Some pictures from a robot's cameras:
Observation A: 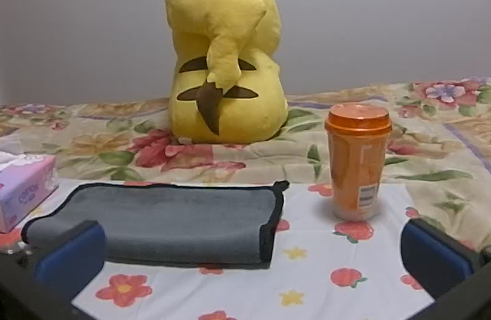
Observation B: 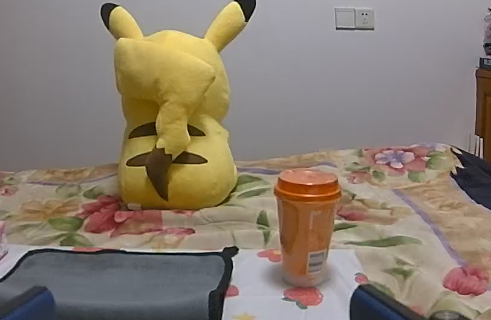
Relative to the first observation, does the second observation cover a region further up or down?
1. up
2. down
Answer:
1
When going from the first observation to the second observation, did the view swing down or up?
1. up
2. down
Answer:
1
